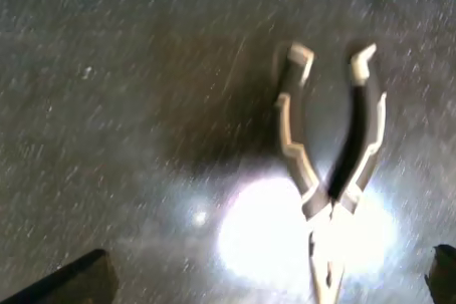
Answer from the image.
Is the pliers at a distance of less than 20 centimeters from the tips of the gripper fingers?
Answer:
yes
